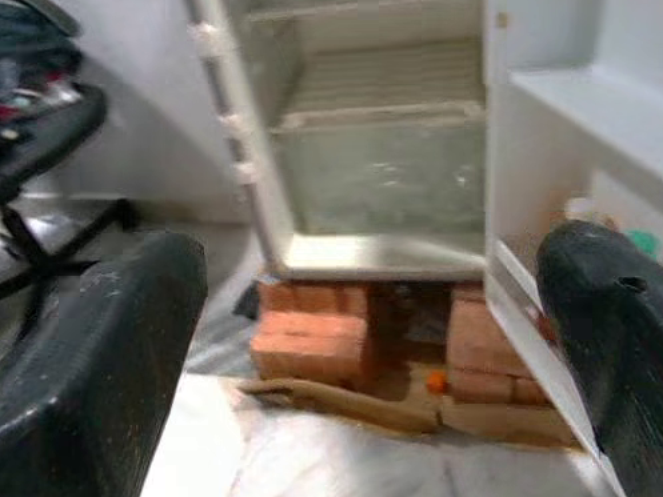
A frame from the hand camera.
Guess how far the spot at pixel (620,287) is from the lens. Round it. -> It's about 7 centimetres away.
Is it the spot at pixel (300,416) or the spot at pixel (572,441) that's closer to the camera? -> The spot at pixel (572,441), by the look of it.
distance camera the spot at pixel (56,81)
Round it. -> It's roughly 107 centimetres from the lens.
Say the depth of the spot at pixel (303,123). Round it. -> 84 centimetres, roughly.
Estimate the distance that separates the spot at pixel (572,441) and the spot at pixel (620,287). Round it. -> About 89 centimetres apart.
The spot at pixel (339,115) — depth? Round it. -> Roughly 82 centimetres.
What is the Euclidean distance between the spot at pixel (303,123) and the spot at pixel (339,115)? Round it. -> About 6 centimetres, straight-line.
